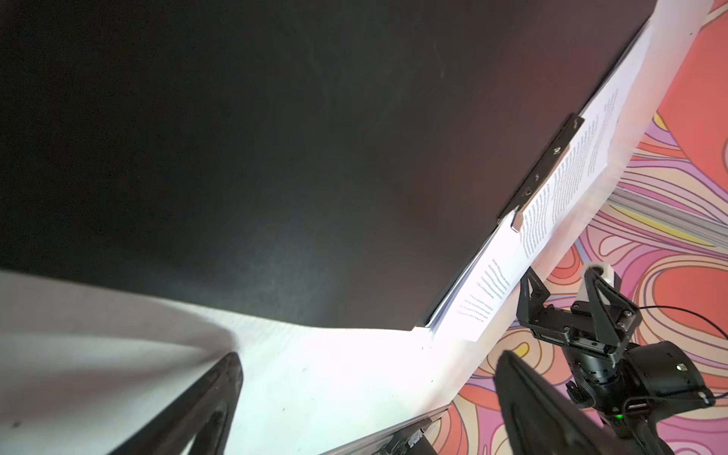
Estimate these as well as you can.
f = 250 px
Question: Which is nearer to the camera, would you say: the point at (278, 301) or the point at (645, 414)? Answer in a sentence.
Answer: Between the point at (278, 301) and the point at (645, 414), the lens is nearest to the point at (278, 301).

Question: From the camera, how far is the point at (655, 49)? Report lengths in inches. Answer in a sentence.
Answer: Measured from the camera, the point at (655, 49) is 10.3 inches away.

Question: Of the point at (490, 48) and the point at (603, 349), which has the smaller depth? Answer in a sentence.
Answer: Of the point at (490, 48) and the point at (603, 349), the camera is closer to the point at (490, 48).

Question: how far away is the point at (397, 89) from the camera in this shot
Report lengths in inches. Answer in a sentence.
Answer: The point at (397, 89) has a depth from the camera of 3.2 inches.

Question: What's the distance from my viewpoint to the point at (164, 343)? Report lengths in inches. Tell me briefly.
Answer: The point at (164, 343) is at a depth of 3.1 inches.

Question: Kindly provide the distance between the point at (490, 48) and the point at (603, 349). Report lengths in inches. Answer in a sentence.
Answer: The straight-line distance between the point at (490, 48) and the point at (603, 349) is 15.7 inches.

